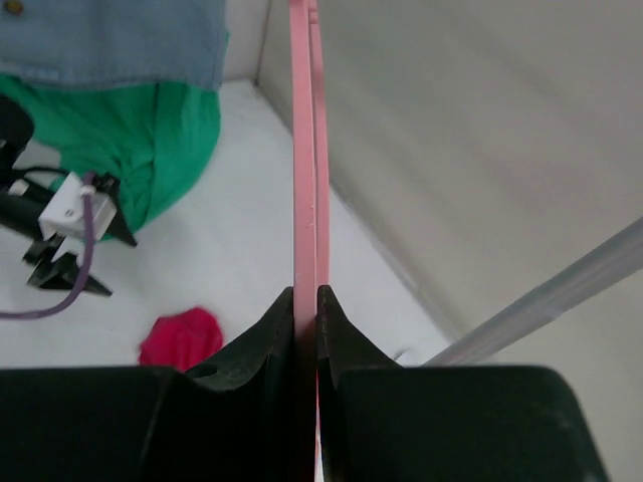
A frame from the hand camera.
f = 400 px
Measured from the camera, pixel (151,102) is 69.5 cm away.
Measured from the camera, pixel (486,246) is 62.5 cm away.
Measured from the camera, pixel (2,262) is 56.0 cm away.
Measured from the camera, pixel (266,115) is 90.0 cm away.
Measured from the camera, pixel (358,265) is 75.9 cm away.
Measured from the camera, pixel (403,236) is 76.9 cm away.
